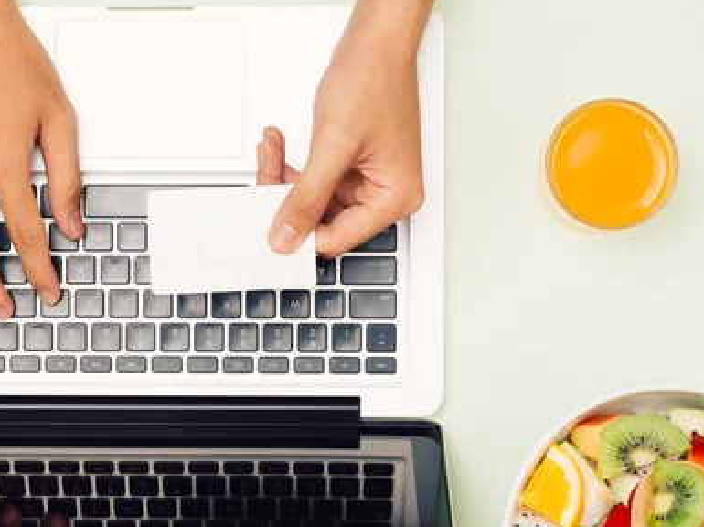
Prompt: Is the glass of orange juice small enough across to fit a 0.1 metres opening?
Response: yes

Prompt: Estimate the distance from the camera to the laptop keyboard at (147, 317).
Response: 0.896 metres

Prompt: The blank white card length?
Response: 0.088 metres

